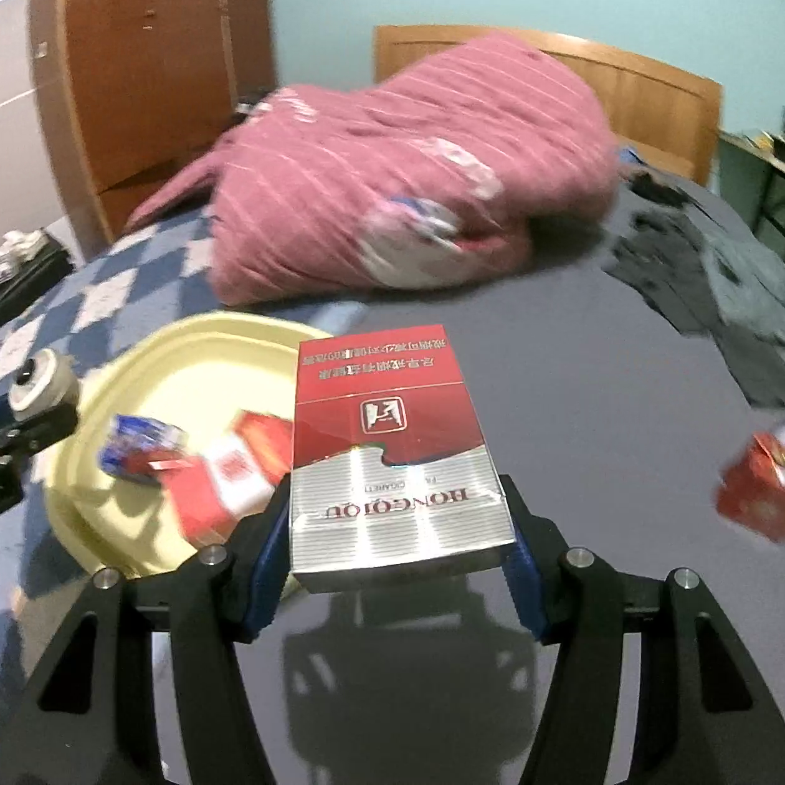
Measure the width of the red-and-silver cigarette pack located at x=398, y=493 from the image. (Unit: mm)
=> Around 53 millimeters, I'd say.
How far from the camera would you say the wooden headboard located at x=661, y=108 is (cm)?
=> 89.5 centimeters or so.
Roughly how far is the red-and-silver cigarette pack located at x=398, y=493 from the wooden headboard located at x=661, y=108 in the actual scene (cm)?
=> My estimate is 168.0 centimeters.
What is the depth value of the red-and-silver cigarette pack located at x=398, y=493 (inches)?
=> Somewhere near 3.7 inches.
